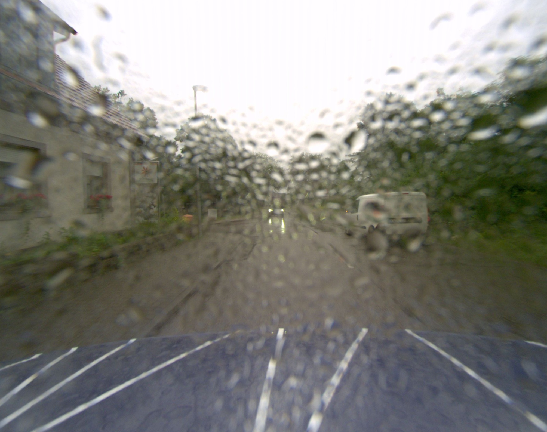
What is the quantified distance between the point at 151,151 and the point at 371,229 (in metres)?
28.2

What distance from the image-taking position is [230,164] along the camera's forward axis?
42.1 meters

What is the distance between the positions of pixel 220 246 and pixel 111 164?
479cm

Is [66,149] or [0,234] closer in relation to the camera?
[0,234]

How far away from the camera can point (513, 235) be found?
652 centimetres

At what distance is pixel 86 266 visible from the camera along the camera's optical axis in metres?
4.95

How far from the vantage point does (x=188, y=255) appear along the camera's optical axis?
7.77 metres

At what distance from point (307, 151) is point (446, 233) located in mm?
54633

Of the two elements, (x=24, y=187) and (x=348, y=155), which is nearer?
(x=24, y=187)

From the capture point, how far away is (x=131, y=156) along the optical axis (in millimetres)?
9888

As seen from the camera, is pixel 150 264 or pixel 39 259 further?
pixel 150 264

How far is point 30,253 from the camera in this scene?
20.1ft

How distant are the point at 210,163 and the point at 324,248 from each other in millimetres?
29447

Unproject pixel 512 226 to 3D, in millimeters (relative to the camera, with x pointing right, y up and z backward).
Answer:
(6789, -285, -6791)

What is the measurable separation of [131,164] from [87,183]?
2.13 meters

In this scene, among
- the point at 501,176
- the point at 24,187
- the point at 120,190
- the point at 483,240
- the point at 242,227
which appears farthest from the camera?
the point at 242,227

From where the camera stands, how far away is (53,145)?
6642mm

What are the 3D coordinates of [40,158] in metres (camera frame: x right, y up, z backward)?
(-5.75, 1.43, -6.30)

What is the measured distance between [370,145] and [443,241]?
18.1 metres

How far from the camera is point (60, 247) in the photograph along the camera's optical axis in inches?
227

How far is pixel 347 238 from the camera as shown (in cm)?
1030

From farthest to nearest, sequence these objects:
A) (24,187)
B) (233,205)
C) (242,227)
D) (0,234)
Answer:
(233,205) → (242,227) → (24,187) → (0,234)

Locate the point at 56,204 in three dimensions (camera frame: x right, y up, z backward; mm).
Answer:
(-5746, 323, -6784)
